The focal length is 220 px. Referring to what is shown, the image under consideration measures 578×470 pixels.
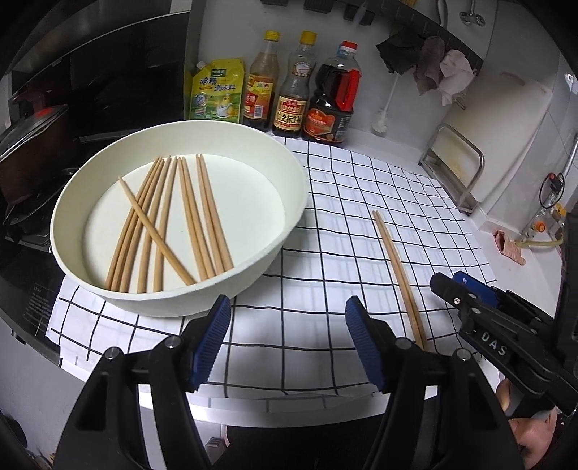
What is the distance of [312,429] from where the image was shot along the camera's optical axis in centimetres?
13.8

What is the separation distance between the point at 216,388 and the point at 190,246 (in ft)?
0.445

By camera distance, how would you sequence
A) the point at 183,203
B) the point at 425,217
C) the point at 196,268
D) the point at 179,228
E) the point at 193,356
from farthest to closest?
the point at 425,217
the point at 183,203
the point at 179,228
the point at 196,268
the point at 193,356

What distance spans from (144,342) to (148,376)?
12.3cm

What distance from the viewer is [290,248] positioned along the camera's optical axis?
0.260 metres

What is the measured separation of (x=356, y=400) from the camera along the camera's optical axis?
15.7 cm

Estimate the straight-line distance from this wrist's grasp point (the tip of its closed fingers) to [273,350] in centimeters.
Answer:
7.4

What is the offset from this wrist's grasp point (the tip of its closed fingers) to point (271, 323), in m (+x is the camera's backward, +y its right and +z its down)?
(-0.063, -0.015, 0.039)

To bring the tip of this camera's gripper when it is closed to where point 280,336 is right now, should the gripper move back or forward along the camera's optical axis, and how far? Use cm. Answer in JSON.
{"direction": "forward", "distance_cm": 5.6}

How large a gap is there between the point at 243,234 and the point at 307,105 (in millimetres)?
364

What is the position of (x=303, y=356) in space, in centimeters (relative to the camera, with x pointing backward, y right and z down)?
(-17.7, 1.3, 10.1)

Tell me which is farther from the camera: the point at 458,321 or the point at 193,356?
the point at 458,321

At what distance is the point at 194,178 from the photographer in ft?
0.898

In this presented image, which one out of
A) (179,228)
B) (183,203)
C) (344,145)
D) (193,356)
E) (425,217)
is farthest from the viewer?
(344,145)

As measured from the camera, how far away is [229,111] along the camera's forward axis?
1.437 feet

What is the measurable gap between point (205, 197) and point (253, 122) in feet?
0.945

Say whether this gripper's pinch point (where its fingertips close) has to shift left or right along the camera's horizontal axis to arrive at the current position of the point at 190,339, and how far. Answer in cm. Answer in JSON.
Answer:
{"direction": "left", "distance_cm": 3.9}

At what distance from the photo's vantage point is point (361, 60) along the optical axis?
36.5cm

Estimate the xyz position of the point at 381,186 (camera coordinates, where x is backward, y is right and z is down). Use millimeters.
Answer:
(-400, 184, -112)

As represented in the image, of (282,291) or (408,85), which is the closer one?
(282,291)

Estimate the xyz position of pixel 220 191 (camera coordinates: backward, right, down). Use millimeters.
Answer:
(-267, -86, -65)

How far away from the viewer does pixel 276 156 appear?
10.65 inches

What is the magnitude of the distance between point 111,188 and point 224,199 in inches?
7.04

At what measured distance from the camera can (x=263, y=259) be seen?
0.501 feet

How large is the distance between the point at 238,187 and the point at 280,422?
0.873 feet

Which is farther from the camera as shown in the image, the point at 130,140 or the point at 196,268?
the point at 130,140

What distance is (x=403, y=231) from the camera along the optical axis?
1.074ft
